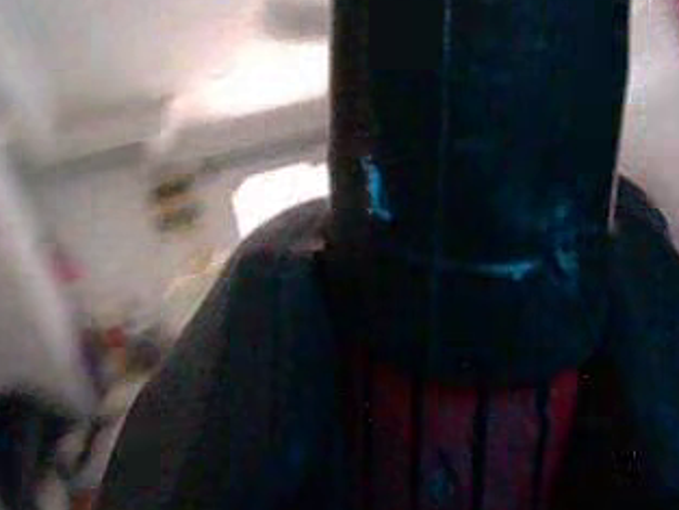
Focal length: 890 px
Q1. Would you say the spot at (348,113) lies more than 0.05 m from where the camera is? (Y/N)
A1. Y

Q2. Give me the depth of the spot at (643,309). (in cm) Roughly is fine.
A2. about 6 cm

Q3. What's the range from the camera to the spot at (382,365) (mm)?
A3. about 67 mm

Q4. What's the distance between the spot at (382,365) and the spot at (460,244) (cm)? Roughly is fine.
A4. about 1 cm

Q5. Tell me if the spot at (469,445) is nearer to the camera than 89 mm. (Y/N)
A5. Y

